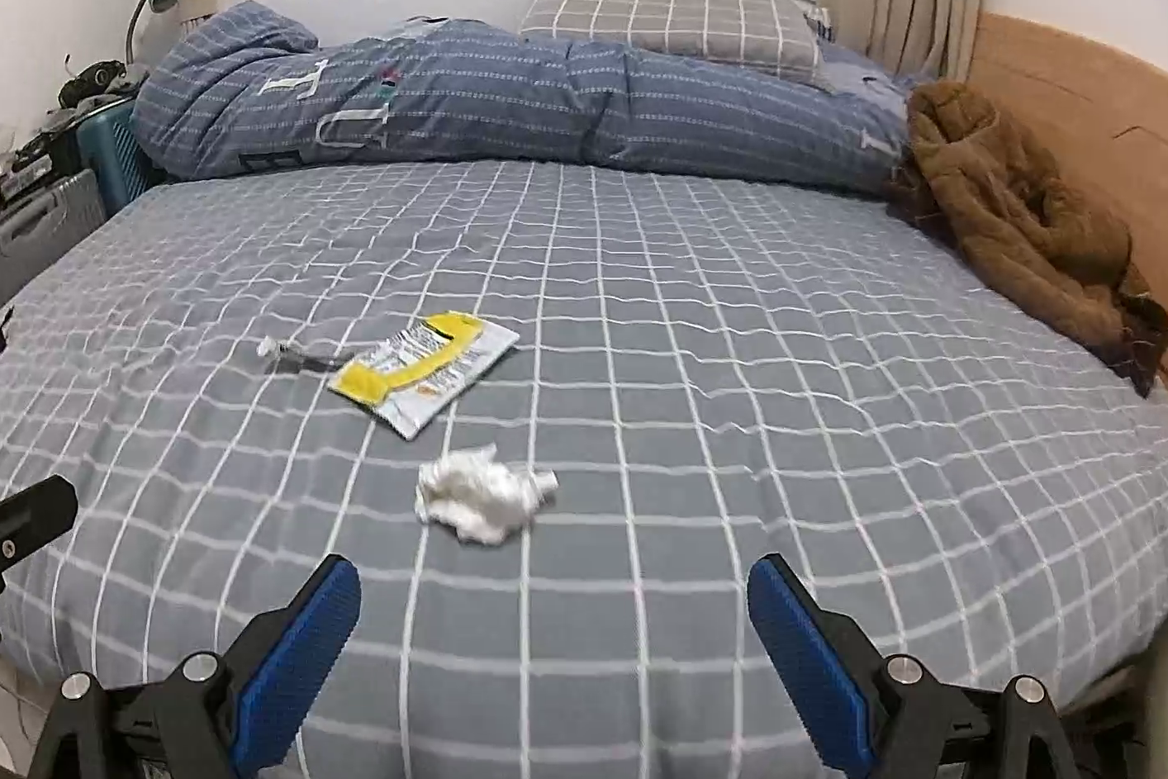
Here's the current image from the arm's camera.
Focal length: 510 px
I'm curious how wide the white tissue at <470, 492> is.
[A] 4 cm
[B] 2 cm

[A] 4 cm

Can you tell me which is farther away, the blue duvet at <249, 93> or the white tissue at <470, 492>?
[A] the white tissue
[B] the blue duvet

[B] the blue duvet

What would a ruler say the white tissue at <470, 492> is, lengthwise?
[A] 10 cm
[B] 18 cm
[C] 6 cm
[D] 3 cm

[C] 6 cm

